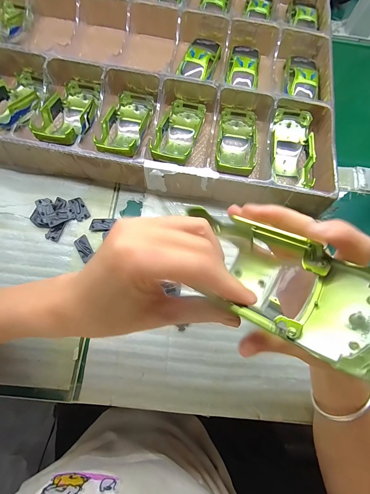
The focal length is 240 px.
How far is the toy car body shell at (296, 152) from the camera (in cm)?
33.6
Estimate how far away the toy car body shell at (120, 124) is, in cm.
33.4
